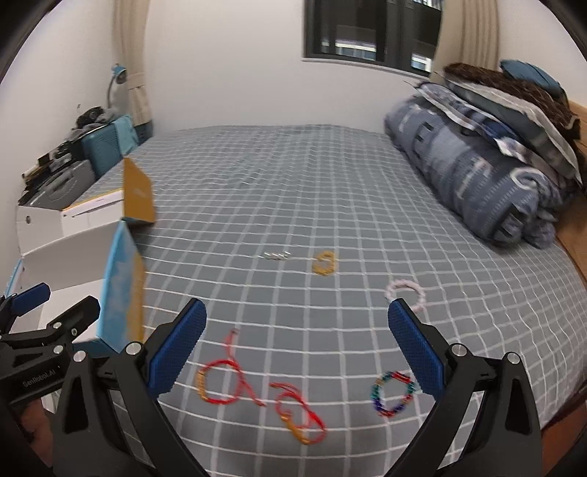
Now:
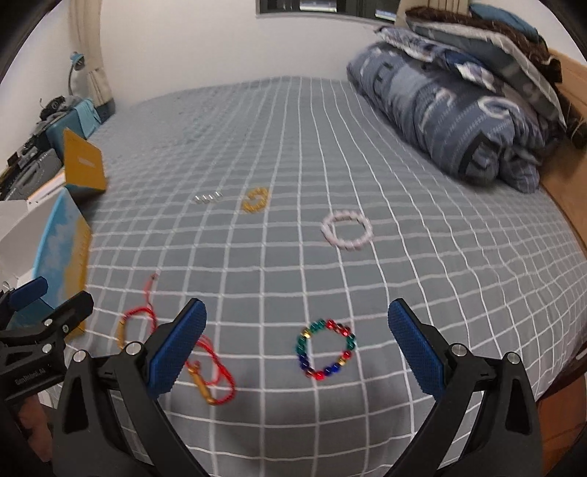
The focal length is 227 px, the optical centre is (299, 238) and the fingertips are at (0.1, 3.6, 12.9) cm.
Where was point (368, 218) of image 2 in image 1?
[421, 286]
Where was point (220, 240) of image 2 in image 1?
[299, 301]
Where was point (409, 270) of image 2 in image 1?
[451, 330]
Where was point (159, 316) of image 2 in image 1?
[243, 369]
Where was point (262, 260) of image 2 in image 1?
[339, 322]
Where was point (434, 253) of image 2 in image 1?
[470, 315]
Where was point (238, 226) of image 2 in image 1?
[313, 289]
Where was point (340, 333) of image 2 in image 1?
[403, 381]
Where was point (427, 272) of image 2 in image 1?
[465, 331]
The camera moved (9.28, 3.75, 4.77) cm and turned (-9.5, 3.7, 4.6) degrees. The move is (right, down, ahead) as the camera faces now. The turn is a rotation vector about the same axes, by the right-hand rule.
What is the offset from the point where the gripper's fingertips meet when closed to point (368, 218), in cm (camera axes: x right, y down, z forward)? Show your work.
Match in image 1: (421, 286)
Lens distortion: too large to triangulate
Estimated depth ≈ 32.6 cm
Right of the camera ≈ 10.2 cm
Down from the camera ≈ -3.0 cm
Offset = (right, down, depth) − fingertips = (10.2, -3.0, 32.6) − (0.1, 3.6, 12.9) = (10.1, -6.6, 19.7) cm
Between the fingers? no
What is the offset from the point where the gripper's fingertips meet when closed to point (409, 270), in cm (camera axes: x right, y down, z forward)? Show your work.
Match in image 1: (451, 330)
Lens distortion: too large to triangulate
Estimated depth ≈ 27.1 cm
Right of the camera ≈ 14.4 cm
Down from the camera ≈ 4.2 cm
Offset = (right, down, depth) − fingertips = (14.4, 4.2, 27.1) − (0.1, 3.6, 12.9) = (14.3, 0.6, 14.2) cm
Between the fingers? no
